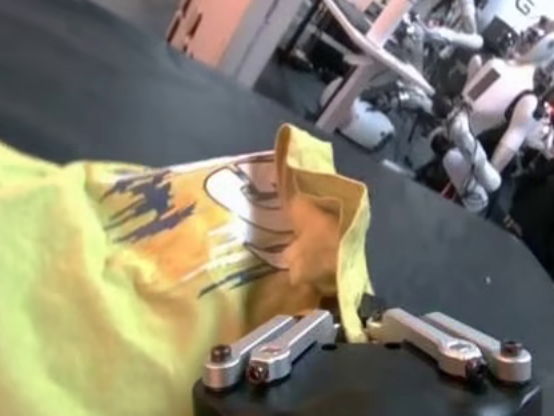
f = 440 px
In this image, which is closer: the spot at pixel 249,48 or the spot at pixel 227,122? spot at pixel 227,122
I need to know which of the spot at pixel 183,12 and the spot at pixel 481,130 is farther from the camera. spot at pixel 481,130
Of the spot at pixel 253,58 and the spot at pixel 477,80, which lies nearer to the camera? spot at pixel 253,58
How far from the camera would you say the spot at pixel 68,59 is, in millimeters? 361
Please estimate how far the spot at pixel 253,58 lies from the spot at pixel 481,130. (in millimeters) 1218
